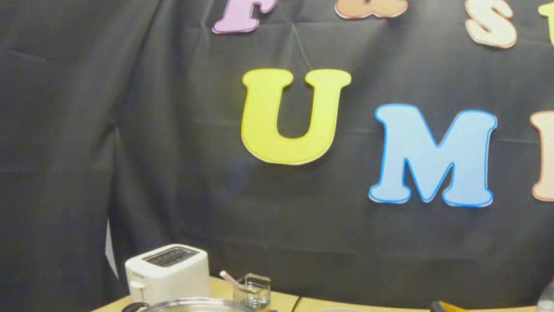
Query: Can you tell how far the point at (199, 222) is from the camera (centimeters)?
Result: I'd say 105.9 cm.
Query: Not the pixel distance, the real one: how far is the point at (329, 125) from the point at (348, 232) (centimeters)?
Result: About 37.5 cm apart.
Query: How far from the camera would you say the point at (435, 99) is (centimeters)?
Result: Maybe 83.7 cm.
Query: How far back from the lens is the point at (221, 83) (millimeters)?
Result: Somewhere near 1074 mm.
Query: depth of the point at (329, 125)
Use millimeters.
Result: The depth is 930 mm.
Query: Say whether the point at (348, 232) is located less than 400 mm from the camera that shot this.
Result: No.
